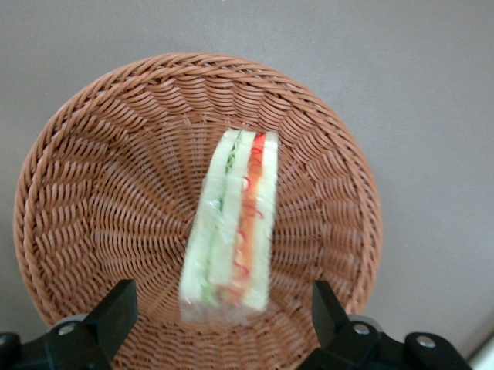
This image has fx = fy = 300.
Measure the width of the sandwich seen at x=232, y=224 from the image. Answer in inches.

2.1 in.

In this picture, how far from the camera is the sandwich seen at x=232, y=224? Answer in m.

0.194 m.

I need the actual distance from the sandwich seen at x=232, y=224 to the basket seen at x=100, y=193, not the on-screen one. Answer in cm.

15.2 cm.

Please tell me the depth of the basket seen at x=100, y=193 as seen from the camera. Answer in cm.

27.6 cm.

